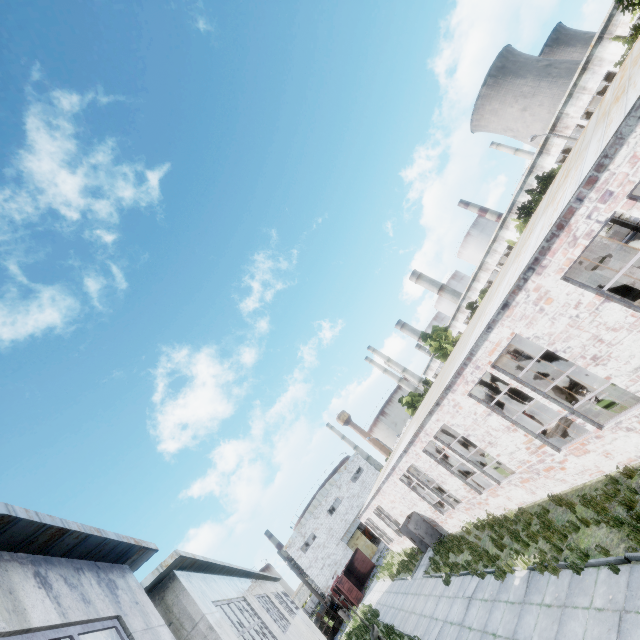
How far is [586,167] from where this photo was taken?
606 cm

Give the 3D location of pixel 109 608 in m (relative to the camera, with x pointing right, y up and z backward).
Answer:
(-3.02, -4.14, -4.59)

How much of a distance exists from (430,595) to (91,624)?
19051 millimetres

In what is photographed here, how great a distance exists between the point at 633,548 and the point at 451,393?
591cm

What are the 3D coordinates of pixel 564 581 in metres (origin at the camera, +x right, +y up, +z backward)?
(6.51, -6.96, -8.52)

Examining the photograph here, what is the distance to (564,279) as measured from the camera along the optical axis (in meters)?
7.25

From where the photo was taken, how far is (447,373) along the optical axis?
14.0 metres

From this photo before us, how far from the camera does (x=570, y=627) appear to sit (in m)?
7.43

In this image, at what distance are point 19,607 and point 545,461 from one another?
13448 millimetres

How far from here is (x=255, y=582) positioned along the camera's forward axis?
62.2 ft

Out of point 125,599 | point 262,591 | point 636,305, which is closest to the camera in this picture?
point 125,599

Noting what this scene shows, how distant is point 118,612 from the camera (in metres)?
4.71

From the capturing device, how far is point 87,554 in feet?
16.3

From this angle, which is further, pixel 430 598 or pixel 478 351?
pixel 430 598

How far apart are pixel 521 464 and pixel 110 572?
12.9 metres

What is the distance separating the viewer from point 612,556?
298 inches

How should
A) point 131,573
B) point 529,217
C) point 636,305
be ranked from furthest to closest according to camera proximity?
point 529,217
point 636,305
point 131,573

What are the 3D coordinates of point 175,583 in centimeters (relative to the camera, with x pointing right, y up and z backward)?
(-362, -660, -802)

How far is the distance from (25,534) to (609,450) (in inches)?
507

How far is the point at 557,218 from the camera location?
636cm

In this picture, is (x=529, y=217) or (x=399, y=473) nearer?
(x=399, y=473)

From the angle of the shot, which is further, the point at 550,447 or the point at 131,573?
the point at 550,447

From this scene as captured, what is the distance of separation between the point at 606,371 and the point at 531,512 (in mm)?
7786
